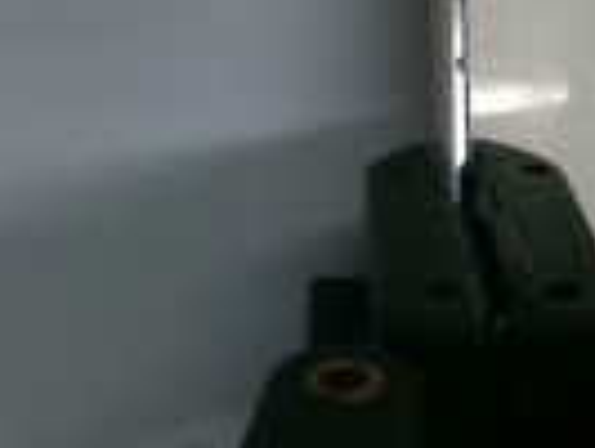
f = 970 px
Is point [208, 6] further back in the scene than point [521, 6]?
no

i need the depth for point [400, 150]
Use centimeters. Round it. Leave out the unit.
11

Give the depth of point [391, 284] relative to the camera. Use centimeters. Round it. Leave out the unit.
8

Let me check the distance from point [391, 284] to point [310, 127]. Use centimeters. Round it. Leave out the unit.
5

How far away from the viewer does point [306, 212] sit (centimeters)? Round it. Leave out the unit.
12

